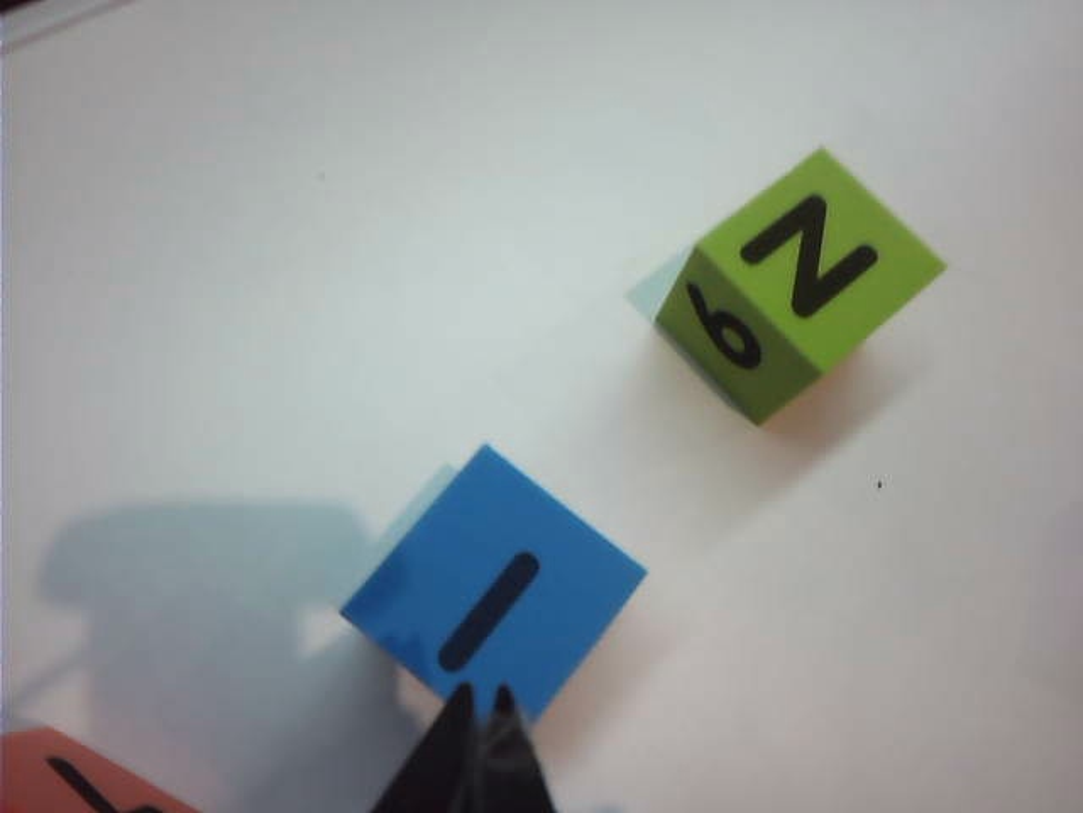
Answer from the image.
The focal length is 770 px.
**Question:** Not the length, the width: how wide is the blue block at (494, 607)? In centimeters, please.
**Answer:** 4.7 centimeters

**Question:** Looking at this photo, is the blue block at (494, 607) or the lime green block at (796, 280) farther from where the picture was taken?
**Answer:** Farther: the lime green block

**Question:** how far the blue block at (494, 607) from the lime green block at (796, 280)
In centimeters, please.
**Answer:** About 11.5 centimeters apart.

